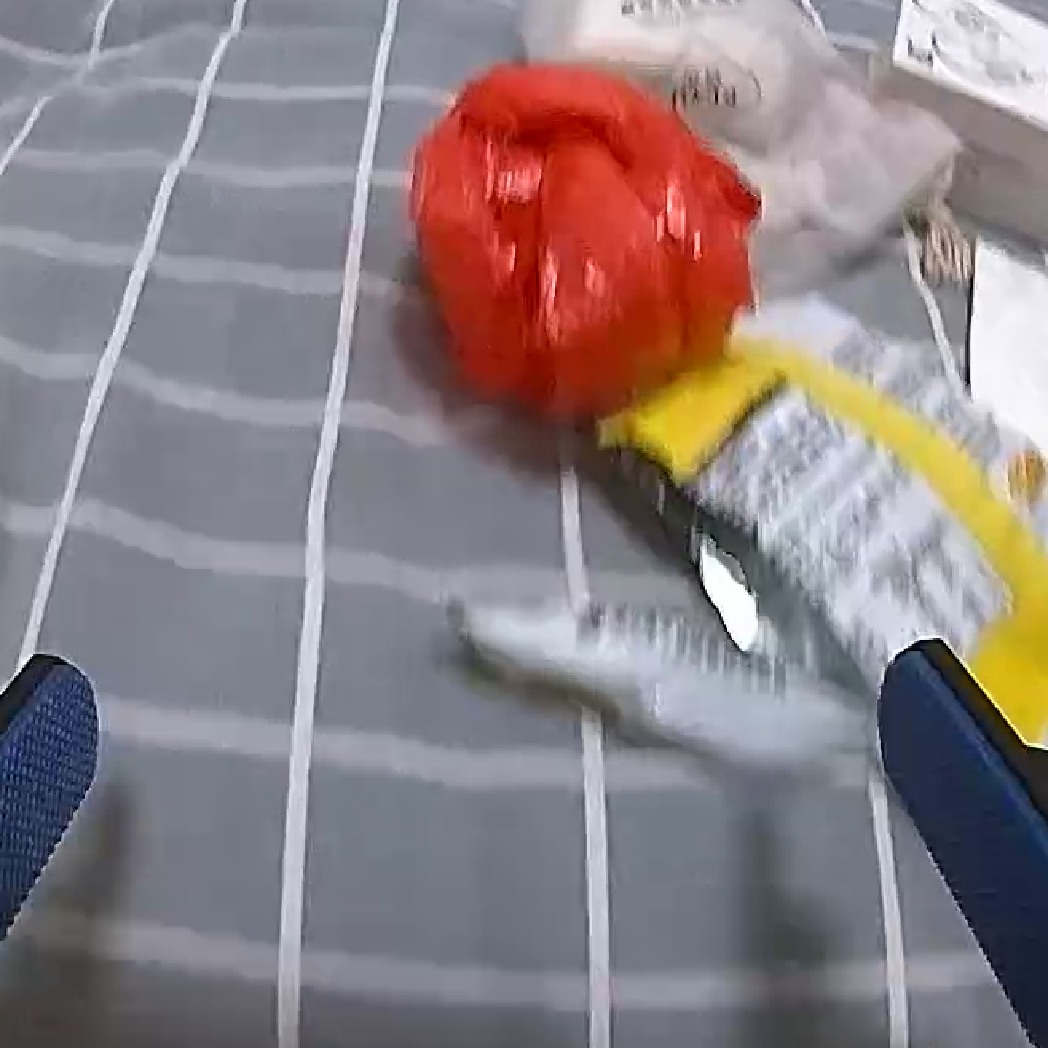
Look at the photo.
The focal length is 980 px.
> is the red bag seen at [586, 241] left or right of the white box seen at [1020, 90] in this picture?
left
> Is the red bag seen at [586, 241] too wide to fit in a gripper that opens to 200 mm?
no
